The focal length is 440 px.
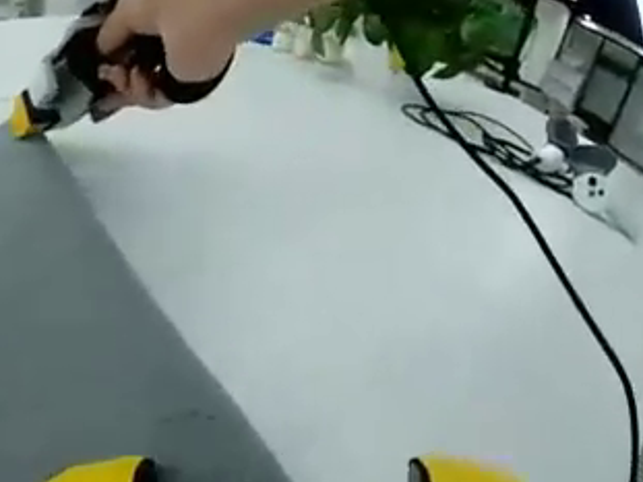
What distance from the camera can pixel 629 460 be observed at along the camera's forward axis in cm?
18.4

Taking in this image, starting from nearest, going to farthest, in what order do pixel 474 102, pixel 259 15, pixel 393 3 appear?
pixel 259 15, pixel 393 3, pixel 474 102

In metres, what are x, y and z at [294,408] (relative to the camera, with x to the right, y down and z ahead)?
(-0.010, 0.067, 0.166)

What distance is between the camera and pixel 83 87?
0.738 ft

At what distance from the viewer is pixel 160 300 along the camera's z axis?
0.190 meters

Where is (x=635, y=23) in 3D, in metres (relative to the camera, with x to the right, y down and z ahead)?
(3.807, -2.646, 3.764)

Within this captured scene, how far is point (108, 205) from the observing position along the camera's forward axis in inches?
9.38

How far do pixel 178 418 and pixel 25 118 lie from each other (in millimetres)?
238

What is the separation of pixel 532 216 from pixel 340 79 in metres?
0.424

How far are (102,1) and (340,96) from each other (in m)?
0.451

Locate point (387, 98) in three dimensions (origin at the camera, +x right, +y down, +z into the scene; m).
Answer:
(0.112, -0.239, 0.704)

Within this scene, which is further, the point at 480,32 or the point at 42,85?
the point at 480,32

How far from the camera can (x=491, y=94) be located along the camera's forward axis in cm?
135.0

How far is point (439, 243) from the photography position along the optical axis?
0.321 metres

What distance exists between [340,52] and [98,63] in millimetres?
681

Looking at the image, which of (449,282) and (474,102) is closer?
(449,282)

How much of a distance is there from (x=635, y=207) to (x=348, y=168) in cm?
74.4

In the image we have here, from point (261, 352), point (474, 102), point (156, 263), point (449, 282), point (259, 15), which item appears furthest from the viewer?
point (474, 102)

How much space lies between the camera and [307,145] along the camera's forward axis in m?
0.406

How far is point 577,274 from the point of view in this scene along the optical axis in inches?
14.42

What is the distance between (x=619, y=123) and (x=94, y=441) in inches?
240.19

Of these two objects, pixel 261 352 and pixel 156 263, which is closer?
pixel 261 352

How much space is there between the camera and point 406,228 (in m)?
0.324
